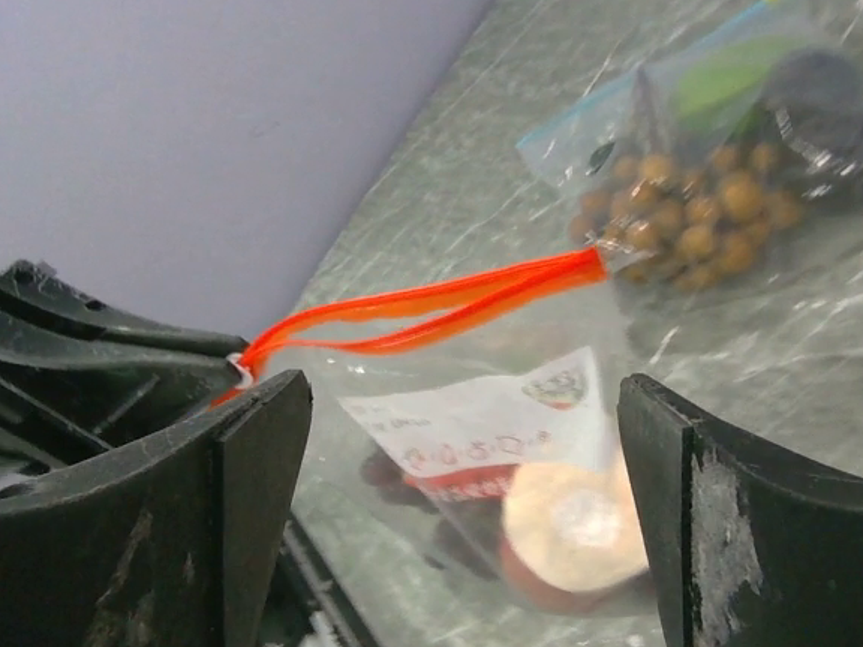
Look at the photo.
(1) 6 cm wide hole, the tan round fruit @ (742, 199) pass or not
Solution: yes
